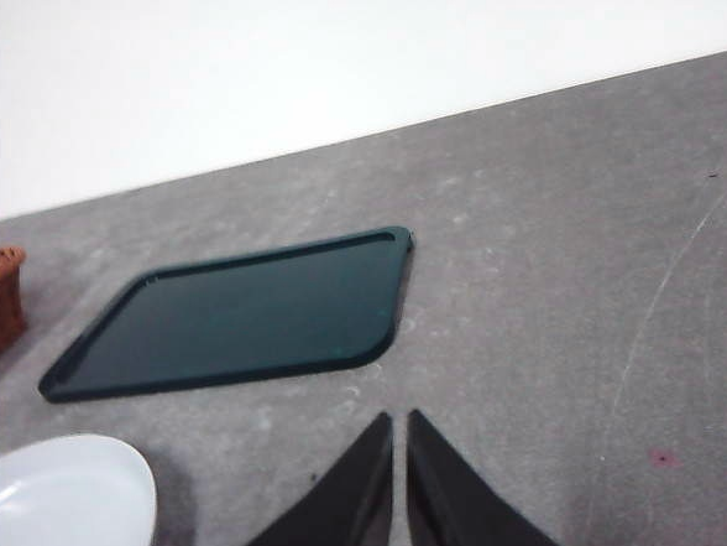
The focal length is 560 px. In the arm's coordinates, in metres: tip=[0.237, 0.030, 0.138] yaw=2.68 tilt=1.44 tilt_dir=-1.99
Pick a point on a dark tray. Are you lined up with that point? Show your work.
Dark tray: at (240, 316)
Going straight down, the gripper lands: below the image
Offset right in the image: about -0.152 m
Offset up in the image: about 0.265 m
Image right, in the arm's axes = (cos(yaw), sin(yaw)) = (cos(2.68), sin(2.68)) = (-0.895, 0.445)
Image up, in the arm's axes = (-sin(yaw), cos(yaw)) = (-0.445, -0.895)
Move = offset right * image right + offset up * image up = -0.152 * (-0.895, 0.445) + 0.265 * (-0.445, -0.895) = (0.018, -0.305) m
Target = tip + move = (0.237, 0.030) + (0.018, -0.305) = (0.255, -0.275) m
Distance to move = sqrt(0.018^2 + (-0.305)^2) = 0.306 m
Lined up (within 0.02 m)? 0.306 >= 0.02, so no
